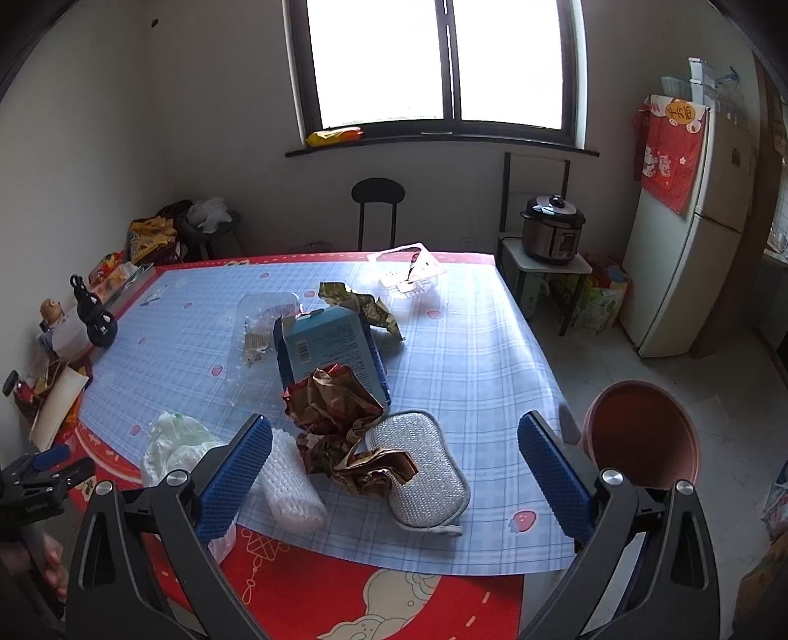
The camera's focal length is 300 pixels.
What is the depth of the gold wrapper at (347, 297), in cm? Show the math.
Real size: about 13.3 cm
Edge pixels: (320, 284), (396, 322)
Size in the image = sqrt((396 - 320)^2 + (322 - 284)^2) = 85 px
Distance from the camera = focal length * real size / size in the image = 300 * 13.3 / 85 = 46.9 cm
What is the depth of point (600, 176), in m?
1.212
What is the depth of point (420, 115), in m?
1.249
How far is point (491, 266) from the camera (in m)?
0.661
